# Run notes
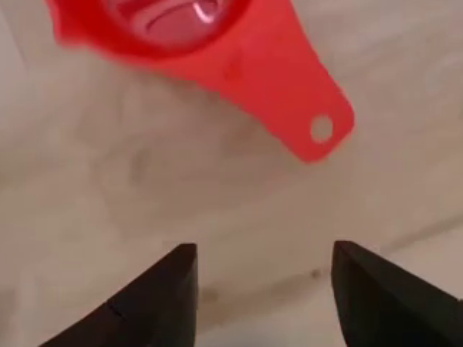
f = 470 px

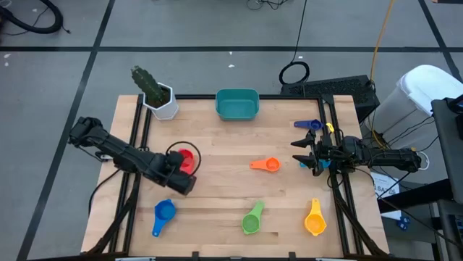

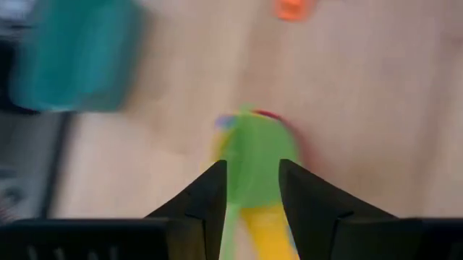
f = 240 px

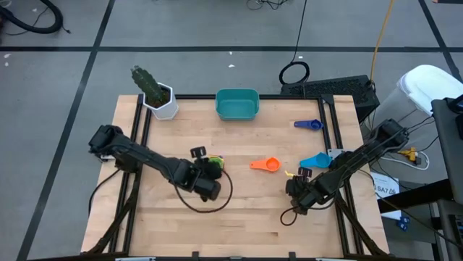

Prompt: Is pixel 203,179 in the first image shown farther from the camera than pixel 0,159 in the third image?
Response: no

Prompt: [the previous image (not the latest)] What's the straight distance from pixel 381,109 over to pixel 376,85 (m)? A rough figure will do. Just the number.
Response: 0.02

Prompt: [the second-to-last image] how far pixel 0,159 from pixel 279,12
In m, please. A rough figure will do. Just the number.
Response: 0.62

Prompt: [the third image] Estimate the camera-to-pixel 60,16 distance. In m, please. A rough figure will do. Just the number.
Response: 0.37

